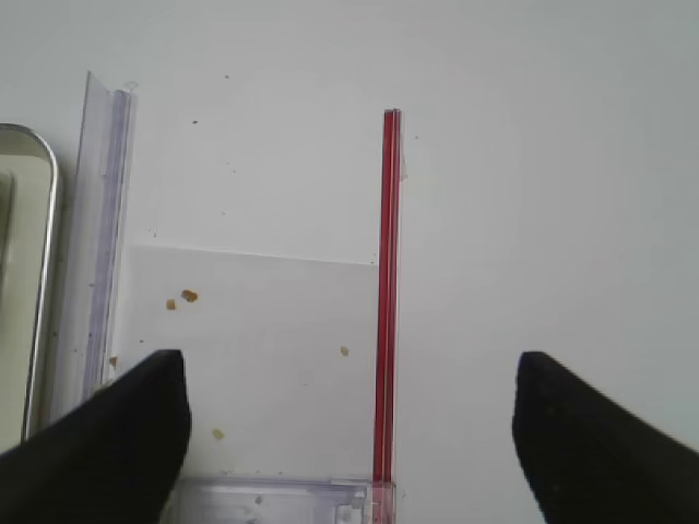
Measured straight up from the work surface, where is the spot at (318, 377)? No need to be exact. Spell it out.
Zero millimetres.
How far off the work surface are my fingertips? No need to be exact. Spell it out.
One hundred eighty-eight millimetres.
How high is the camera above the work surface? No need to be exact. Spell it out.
Three hundred eleven millimetres.
